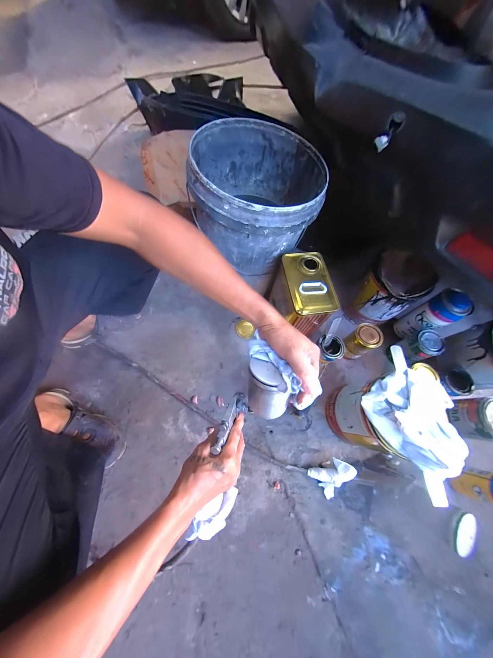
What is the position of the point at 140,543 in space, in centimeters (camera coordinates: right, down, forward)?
(-13.1, 26.6, 26.1)

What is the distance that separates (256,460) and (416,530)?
41.3 cm

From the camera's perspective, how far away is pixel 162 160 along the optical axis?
0.651 meters

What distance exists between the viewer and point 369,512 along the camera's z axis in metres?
0.525

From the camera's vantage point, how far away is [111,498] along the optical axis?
1.713 ft

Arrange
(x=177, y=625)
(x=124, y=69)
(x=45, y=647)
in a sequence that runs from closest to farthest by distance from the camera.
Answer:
(x=45, y=647), (x=177, y=625), (x=124, y=69)

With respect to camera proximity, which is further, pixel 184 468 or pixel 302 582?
pixel 302 582

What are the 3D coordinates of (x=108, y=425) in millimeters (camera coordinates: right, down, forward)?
(-369, 259, 563)

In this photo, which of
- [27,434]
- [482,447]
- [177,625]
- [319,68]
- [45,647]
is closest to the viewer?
[45,647]

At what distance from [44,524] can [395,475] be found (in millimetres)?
685

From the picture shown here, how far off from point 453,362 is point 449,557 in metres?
0.461

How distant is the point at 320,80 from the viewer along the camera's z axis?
1.359ft

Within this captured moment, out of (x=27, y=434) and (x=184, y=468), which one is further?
(x=27, y=434)

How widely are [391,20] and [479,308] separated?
861mm

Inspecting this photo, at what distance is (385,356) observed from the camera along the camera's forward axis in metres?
0.657

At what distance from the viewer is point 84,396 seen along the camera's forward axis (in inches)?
24.43

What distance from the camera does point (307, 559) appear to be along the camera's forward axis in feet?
1.605

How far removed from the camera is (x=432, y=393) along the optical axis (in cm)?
41.1

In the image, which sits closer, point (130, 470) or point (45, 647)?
point (45, 647)

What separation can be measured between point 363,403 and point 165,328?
1.900 ft

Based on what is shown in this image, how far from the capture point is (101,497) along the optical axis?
1.724 ft

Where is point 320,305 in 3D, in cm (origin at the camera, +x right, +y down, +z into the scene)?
(16.5, -5.2, 46.7)

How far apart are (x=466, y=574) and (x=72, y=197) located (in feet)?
3.356
